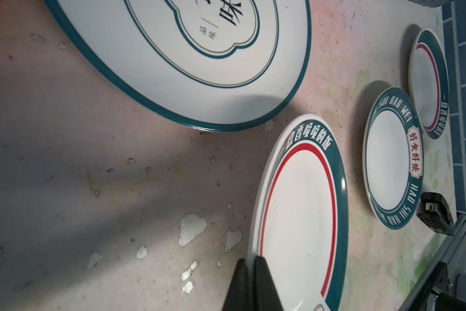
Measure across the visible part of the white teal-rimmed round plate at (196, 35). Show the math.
Physical size ≈ 16.2 cm
Opposite edges: (76, 47), (309, 47)
Apparent size = 309 − 76 = 233 px
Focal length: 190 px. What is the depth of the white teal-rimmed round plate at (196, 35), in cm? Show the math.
Distance = focal length × physical size ÷ apparent size = 190 × 16.2 ÷ 233 = 13.2 cm
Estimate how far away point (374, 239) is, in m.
0.27
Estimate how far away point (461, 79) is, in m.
0.49
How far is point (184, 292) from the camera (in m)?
0.13
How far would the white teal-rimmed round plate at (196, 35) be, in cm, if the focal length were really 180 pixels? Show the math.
Distance = focal length × physical size ÷ apparent size = 180 × 16.2 ÷ 233 = 12.5 cm
